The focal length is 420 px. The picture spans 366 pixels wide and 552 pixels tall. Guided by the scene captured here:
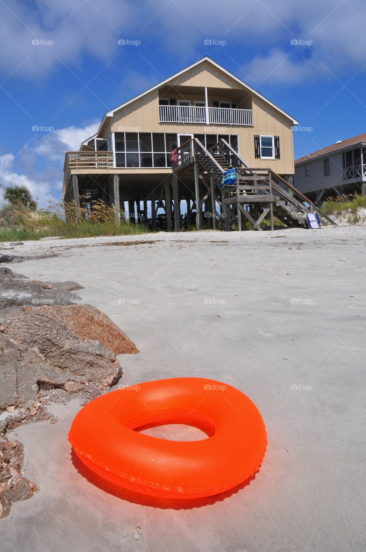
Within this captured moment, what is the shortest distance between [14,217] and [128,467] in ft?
66.4

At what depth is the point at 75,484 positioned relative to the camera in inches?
77.2

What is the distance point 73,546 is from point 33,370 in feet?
4.43

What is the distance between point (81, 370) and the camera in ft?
9.56

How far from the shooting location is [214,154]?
1897 centimetres

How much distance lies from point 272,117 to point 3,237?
599 inches

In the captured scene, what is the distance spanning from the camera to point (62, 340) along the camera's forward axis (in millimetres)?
3006

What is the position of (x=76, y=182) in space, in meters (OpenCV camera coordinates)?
(-4.86, -4.28, 19.34)

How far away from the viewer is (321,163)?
30906 mm

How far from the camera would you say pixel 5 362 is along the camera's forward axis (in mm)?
2691

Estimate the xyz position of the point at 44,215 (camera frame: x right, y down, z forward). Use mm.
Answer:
(-5270, -2283, 16094)

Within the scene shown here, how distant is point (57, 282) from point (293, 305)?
3.25m

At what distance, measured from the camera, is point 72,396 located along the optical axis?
8.88ft

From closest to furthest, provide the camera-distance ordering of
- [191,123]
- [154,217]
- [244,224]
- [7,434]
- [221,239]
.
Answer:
[7,434]
[221,239]
[244,224]
[191,123]
[154,217]

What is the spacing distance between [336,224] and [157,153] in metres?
9.67

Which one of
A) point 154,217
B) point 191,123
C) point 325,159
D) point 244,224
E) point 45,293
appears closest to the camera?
point 45,293

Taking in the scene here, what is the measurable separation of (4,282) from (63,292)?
0.65 meters

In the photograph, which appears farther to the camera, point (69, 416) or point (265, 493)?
point (69, 416)

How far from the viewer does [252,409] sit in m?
2.33

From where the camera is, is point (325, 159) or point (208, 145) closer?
point (208, 145)

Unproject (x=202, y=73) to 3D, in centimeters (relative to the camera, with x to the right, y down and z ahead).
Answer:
(98, -1018, 2131)

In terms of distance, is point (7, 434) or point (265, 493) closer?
point (265, 493)

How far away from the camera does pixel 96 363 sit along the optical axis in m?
2.96
